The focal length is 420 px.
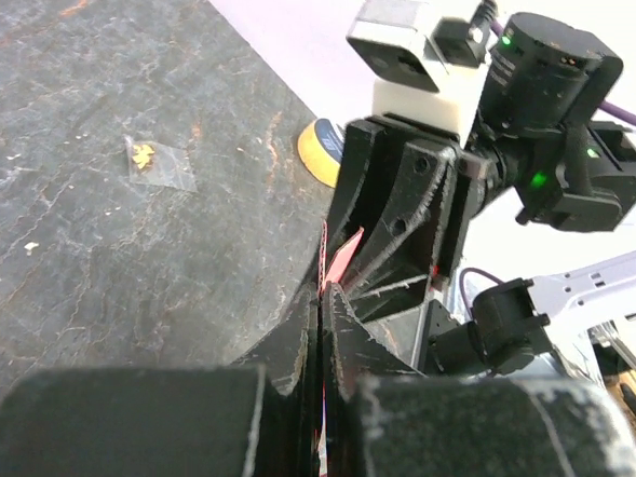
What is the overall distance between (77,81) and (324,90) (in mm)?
408

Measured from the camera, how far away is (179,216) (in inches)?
15.42

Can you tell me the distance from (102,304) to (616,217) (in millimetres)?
360

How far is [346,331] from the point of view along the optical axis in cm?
10.2

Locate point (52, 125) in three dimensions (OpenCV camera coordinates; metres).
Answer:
(-0.219, -0.093, 0.352)

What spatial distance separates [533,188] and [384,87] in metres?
0.133

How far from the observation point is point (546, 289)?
44.7 centimetres

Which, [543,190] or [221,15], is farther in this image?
[221,15]

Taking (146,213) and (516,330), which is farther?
(516,330)

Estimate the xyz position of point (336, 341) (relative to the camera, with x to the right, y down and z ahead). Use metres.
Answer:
(0.004, 0.023, 0.095)

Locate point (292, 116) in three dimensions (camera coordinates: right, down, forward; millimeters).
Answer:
(-39, -187, 647)

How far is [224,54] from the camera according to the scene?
1.992 feet

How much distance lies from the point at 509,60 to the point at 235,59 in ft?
1.576

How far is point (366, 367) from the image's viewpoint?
80 mm

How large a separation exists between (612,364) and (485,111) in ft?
5.023

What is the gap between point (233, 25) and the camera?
67.9cm

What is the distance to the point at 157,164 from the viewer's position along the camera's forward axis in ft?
1.320

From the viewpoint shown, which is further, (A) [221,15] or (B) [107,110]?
(A) [221,15]

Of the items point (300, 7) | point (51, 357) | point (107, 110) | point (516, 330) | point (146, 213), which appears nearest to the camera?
point (51, 357)

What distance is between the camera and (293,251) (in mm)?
475

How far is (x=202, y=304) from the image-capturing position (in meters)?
0.357

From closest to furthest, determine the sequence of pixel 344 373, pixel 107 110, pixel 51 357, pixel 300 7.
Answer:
pixel 344 373
pixel 51 357
pixel 107 110
pixel 300 7
